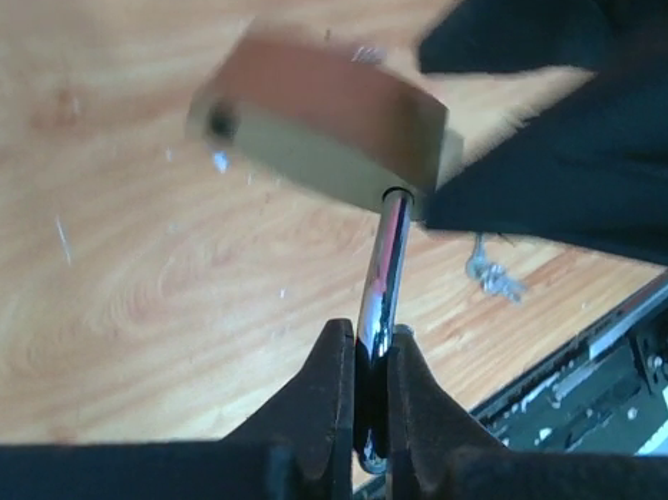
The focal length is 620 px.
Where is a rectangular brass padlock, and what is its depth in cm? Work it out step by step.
Pixel: (307, 109)
Edges: (304, 185), (357, 60)
Span in pixels = √((357 − 304)² + (185 − 60)²) = 136 px
Physical span ≈ 3.6 cm
Depth = focal length × physical span ÷ span in pixels = 620 × 3.6 ÷ 136 = 16.4 cm
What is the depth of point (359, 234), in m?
0.404
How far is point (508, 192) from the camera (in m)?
0.134
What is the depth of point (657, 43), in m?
0.111
